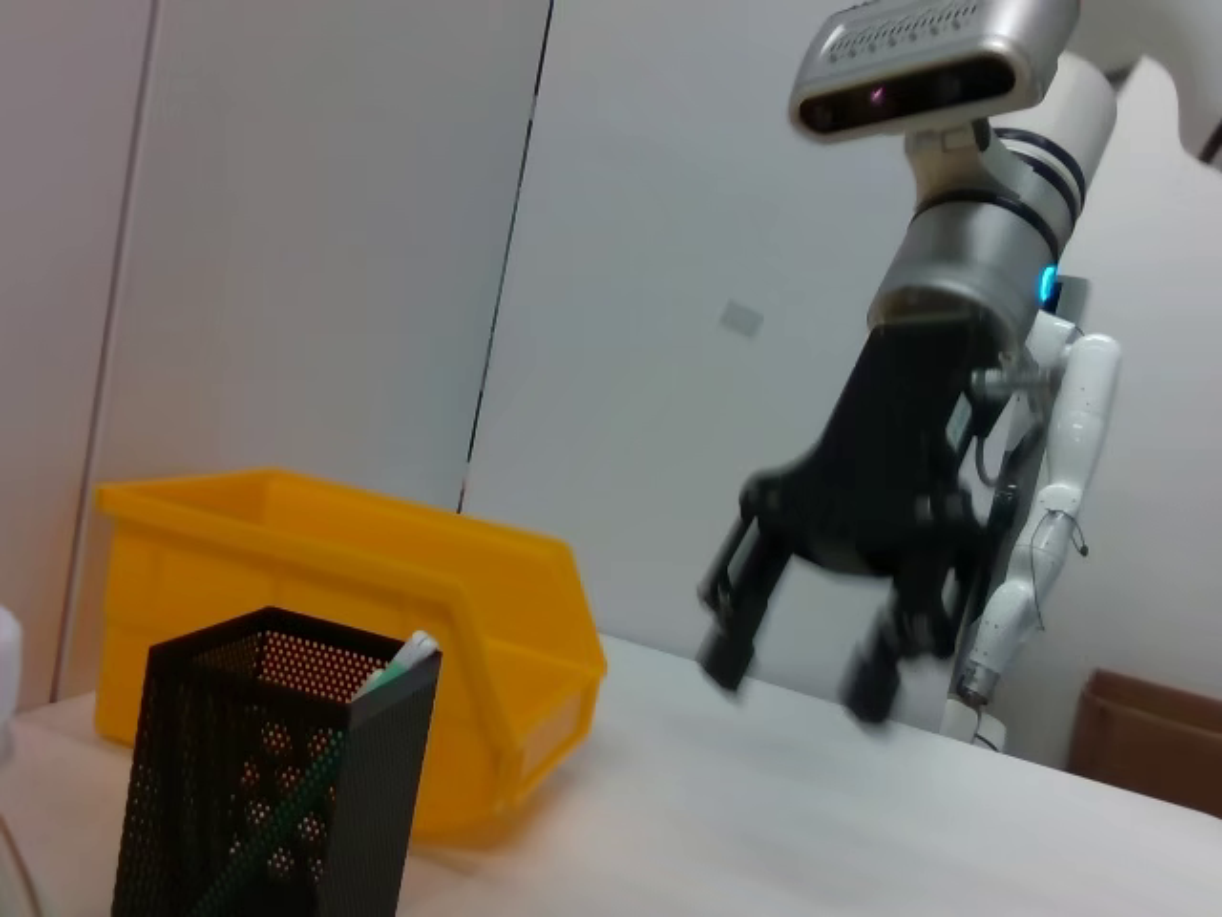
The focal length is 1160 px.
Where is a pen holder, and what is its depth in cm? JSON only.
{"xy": [268, 786], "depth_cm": 35.4}
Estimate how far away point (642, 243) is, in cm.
88.6
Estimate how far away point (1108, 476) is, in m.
2.652
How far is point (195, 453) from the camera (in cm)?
62.9
